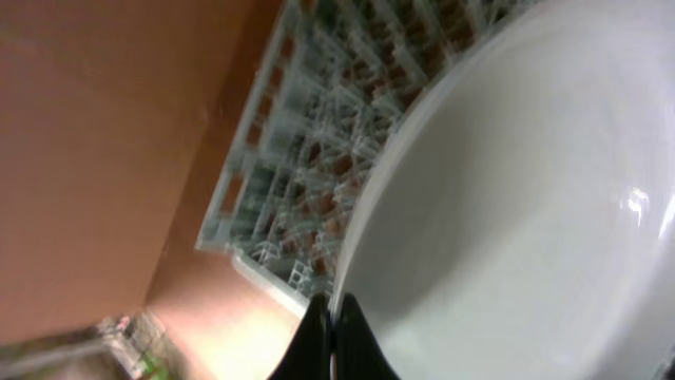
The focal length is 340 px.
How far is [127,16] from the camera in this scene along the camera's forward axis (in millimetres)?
456

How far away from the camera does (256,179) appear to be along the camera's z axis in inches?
18.50

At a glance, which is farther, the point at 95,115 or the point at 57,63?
the point at 95,115

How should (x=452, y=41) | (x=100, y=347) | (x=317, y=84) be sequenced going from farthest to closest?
(x=100, y=347), (x=317, y=84), (x=452, y=41)

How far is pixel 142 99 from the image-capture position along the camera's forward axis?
1.675 feet

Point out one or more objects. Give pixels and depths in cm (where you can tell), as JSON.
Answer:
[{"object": "pale plate-bowl", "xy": [527, 211]}, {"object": "rack", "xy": [295, 190], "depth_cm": 47.4}]

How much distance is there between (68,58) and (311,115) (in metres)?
0.31

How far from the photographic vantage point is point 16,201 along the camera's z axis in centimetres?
43.7

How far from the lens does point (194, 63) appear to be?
21.67 inches

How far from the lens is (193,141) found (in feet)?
1.97

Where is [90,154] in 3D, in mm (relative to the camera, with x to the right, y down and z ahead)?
(-355, -52, 483)

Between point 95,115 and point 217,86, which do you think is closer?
point 95,115

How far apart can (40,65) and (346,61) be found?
0.37 m

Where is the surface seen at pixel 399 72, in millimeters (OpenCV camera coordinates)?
(74, -147, 423)

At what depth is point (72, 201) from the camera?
487 mm

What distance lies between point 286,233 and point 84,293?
1.188 ft

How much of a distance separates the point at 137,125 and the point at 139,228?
0.585 ft

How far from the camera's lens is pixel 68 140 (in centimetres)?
45.7
